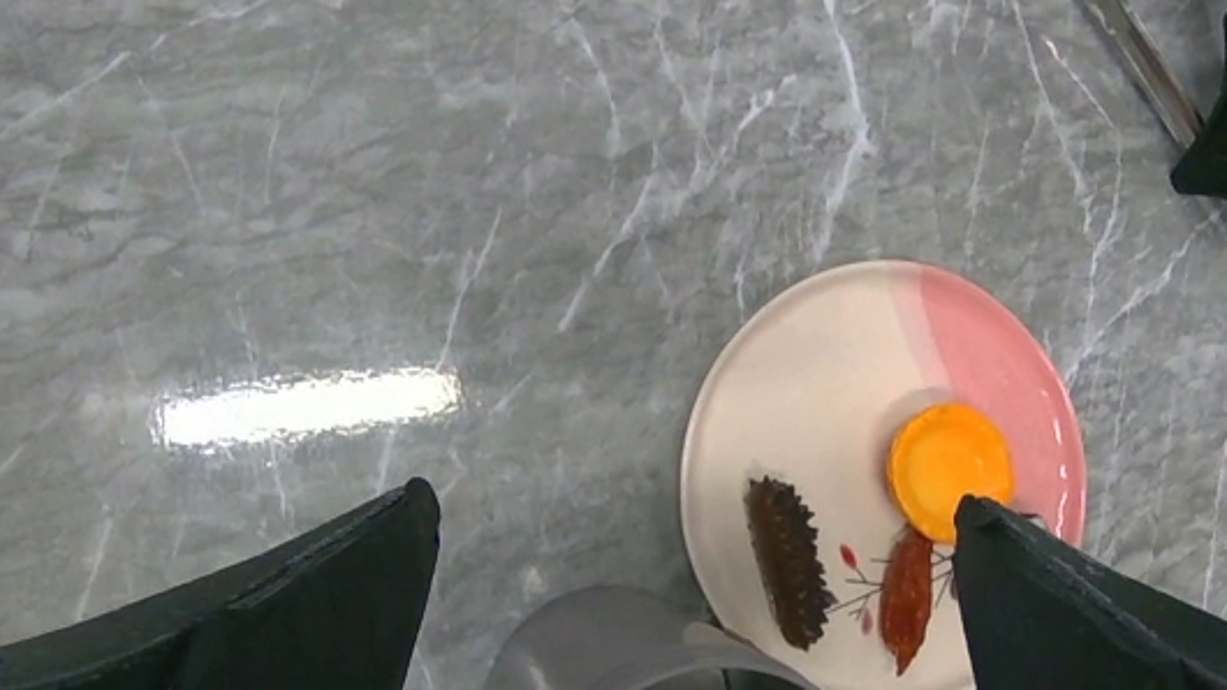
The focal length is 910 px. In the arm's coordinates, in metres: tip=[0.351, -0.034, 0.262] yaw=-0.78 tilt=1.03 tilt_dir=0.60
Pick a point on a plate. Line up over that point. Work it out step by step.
Plate: pixel (806, 399)
Going straight down, the gripper lands at: (536, 510)
Offset right in the picture ≈ 0.119 m
Offset up in the picture ≈ 0.053 m
Picture right, in the arm's axes = (cos(yaw), sin(yaw)) = (cos(-0.78), sin(-0.78)) = (0.711, -0.703)
Picture up, in the arm's axes = (-sin(yaw), cos(yaw)) = (0.703, 0.711)
Move = offset right × picture right + offset up × picture up = 0.119 × (0.711, -0.703) + 0.053 × (0.703, 0.711) = (0.122, -0.046) m
Goal = tip + move = (0.351, -0.034) + (0.122, -0.046) = (0.473, -0.080) m
Length of the move = √(0.122² + (-0.046)²) = 0.130 m
Lined up to begin with (within 0.02 m)? 0.130 ≥ 0.02, so no
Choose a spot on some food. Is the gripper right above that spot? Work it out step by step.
Food: pixel (785, 538)
Going straight down, the gripper lands at: (536, 510)
Offset right in the picture ≈ 0.102 m
Offset up in the picture ≈ -0.010 m
Picture right, in the arm's axes = (cos(yaw), sin(yaw)) = (cos(-0.78), sin(-0.78)) = (0.711, -0.703)
Picture up, in the arm's axes = (-sin(yaw), cos(yaw)) = (0.703, 0.711)
Move = offset right × picture right + offset up × picture up = 0.102 × (0.711, -0.703) + (-0.010) × (0.703, 0.711) = (0.065, -0.079) m
Goal = tip + move = (0.351, -0.034) + (0.065, -0.079) = (0.416, -0.113) m
Length of the move = √(0.065² + (-0.079)²) = 0.102 m
Lined up (within 0.02 m)? 0.102 ≥ 0.02, so no
